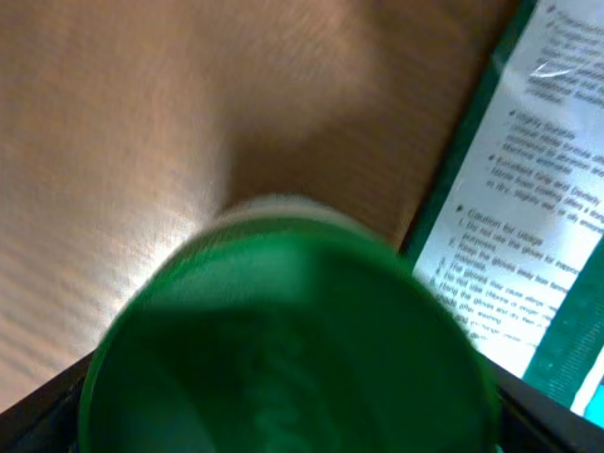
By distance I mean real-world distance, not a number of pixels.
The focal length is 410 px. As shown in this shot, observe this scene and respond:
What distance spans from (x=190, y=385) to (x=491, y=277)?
0.104 metres

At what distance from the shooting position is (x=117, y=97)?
134 mm

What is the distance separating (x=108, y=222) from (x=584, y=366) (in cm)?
16.7

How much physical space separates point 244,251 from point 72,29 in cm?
11.6

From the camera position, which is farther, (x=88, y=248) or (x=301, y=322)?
(x=88, y=248)

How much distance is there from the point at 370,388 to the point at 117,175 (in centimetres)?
11.1

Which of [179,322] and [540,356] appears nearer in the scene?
[179,322]

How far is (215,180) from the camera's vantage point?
14.0 centimetres

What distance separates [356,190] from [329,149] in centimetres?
1.7

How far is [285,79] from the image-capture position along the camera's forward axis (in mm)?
137

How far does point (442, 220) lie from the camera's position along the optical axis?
0.134 metres

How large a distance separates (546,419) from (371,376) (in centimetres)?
2.7

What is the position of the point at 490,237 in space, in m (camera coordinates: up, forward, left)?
(-0.003, 0.133, -0.059)

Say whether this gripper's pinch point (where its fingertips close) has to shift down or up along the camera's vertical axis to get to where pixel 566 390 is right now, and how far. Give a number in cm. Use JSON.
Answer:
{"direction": "down", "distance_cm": 2.0}

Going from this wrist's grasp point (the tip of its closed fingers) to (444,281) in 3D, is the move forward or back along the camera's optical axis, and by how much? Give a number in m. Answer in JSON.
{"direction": "forward", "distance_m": 0.040}

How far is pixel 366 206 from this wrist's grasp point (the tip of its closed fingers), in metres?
0.071

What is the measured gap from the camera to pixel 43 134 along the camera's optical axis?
134mm

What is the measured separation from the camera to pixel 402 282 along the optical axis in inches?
2.72

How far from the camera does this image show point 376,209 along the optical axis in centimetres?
14.4

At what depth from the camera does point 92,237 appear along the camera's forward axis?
13.9 centimetres

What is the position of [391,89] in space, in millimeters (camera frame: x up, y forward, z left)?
(46, 140, -30)

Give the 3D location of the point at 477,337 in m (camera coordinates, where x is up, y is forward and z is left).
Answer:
(-0.036, 0.137, -0.057)

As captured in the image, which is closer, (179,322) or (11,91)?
(179,322)

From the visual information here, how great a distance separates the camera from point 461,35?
0.139 m

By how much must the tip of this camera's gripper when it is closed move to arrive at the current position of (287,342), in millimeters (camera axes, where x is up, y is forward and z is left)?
(15, -26, -5)
